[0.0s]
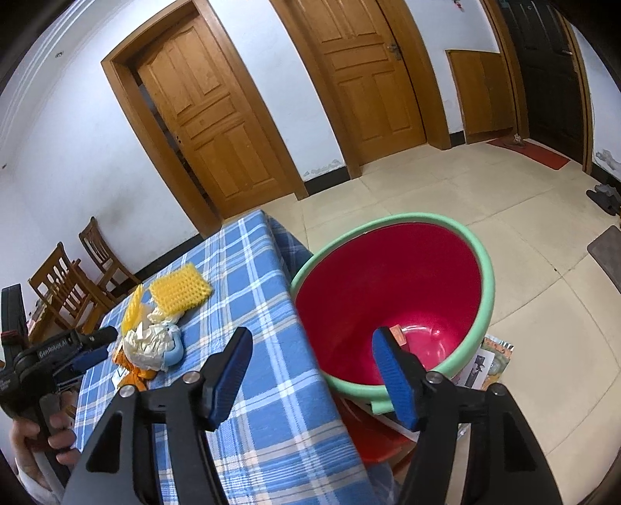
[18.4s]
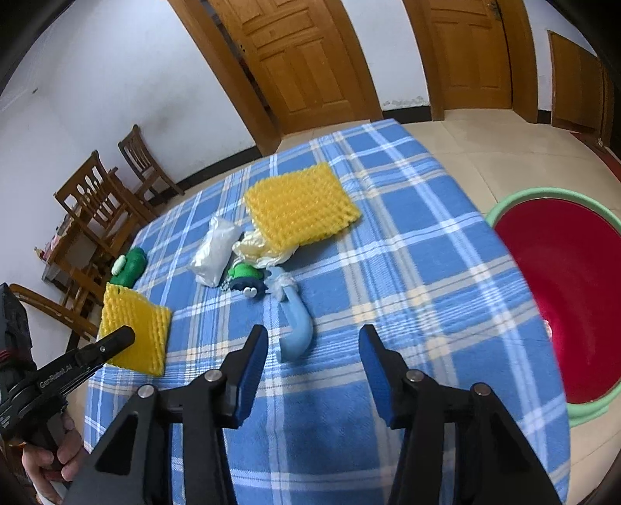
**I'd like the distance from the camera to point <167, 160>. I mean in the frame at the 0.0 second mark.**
~153cm

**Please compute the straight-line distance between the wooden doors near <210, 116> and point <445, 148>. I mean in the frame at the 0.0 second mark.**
~201cm

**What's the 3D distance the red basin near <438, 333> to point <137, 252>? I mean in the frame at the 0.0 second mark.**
~251cm

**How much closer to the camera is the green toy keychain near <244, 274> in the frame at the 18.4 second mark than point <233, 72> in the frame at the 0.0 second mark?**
96cm

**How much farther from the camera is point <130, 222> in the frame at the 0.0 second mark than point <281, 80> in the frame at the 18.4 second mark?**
28cm

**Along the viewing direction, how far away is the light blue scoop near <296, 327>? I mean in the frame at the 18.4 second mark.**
~15cm

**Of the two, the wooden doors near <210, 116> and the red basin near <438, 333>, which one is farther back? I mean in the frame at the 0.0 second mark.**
the wooden doors

